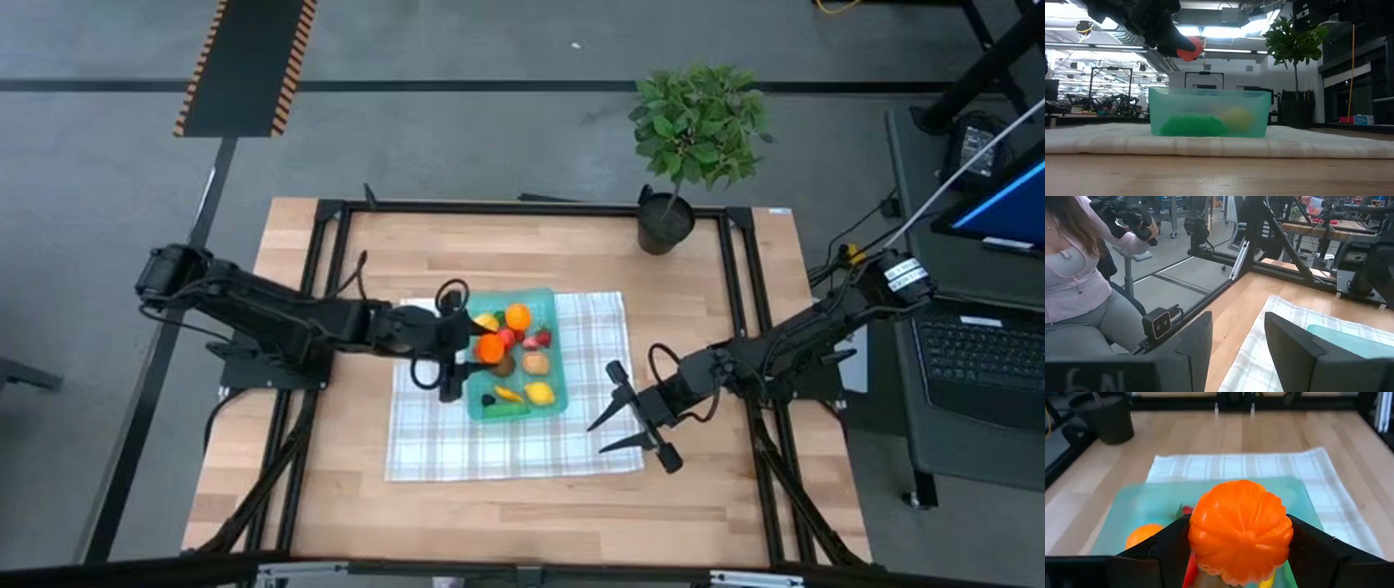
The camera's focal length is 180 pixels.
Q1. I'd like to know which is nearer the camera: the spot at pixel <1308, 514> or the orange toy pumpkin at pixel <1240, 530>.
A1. the orange toy pumpkin at pixel <1240, 530>

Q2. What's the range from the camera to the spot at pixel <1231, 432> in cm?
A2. 47.4 centimeters

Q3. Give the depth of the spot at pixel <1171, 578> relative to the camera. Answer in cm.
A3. 7.3 centimeters

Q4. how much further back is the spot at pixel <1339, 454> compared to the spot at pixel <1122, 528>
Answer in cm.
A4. 15.1 centimeters

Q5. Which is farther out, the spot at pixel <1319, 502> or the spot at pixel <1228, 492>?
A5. the spot at pixel <1319, 502>

